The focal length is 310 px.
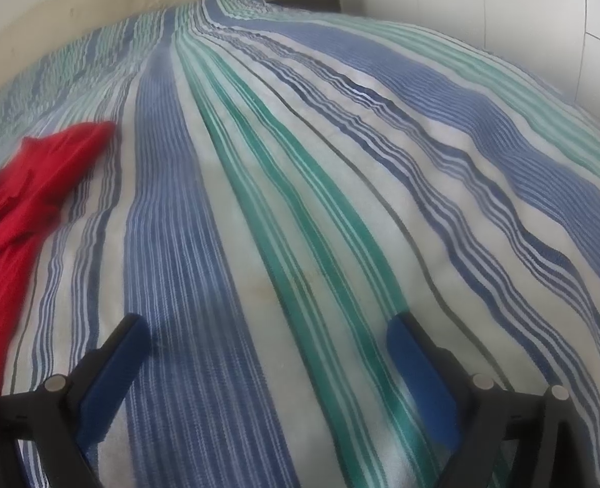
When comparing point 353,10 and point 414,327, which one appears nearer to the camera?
point 414,327

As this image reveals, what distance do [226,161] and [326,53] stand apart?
173mm

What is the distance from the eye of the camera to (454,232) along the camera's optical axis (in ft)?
0.381

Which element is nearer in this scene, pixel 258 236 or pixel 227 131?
pixel 258 236

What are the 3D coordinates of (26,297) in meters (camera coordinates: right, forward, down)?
(-0.158, 0.128, 0.034)

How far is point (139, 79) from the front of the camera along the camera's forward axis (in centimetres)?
36.7

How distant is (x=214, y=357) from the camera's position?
0.320 feet

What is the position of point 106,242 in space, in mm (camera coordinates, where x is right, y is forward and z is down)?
(-106, 148, 0)

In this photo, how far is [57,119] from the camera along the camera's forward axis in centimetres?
36.5

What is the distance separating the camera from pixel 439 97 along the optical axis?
185 millimetres

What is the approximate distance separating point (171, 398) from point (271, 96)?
221mm

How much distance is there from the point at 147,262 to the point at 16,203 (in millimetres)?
204

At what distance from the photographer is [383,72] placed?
0.720 feet

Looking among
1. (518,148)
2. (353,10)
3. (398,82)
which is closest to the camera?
(518,148)

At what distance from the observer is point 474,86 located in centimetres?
18.8

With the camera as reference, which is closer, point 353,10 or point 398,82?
point 398,82

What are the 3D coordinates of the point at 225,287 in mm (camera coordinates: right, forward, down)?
(-28, 117, 17)

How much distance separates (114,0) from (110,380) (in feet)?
5.617

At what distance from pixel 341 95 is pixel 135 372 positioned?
8.33 inches

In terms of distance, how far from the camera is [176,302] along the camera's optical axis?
0.115 meters

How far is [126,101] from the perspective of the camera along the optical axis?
30.4 cm

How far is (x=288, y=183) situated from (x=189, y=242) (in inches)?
2.22

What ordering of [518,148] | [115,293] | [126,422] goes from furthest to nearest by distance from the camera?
[518,148] → [115,293] → [126,422]
